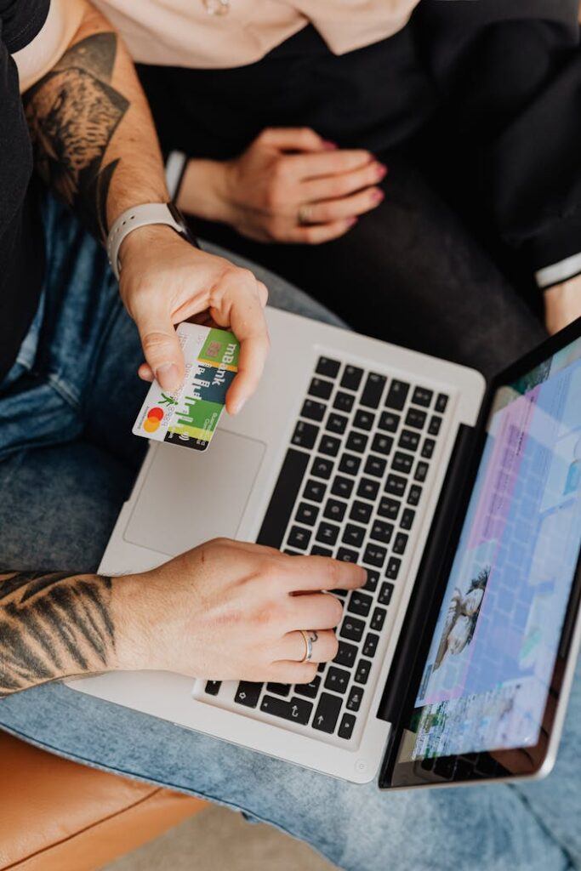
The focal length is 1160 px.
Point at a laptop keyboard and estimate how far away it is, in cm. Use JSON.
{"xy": [349, 521], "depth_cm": 88.6}
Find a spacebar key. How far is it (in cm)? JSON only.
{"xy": [283, 498], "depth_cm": 88.9}
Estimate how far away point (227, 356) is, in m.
0.810
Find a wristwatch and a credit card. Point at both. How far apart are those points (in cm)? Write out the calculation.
Wristwatch: pixel (144, 220), depth ~ 87.4 cm
Credit card: pixel (194, 391), depth ~ 80.0 cm
Gap in the image plane ~ 13.9 cm
Depth gap = 87.4 - 80.0 = 7.4 cm
Distance = sqrt(gap in the image plane**2 + depth gap**2) = sqrt(13.9**2 + 7.4**2) = 15.7 cm
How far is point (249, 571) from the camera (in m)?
0.805
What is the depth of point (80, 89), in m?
0.914
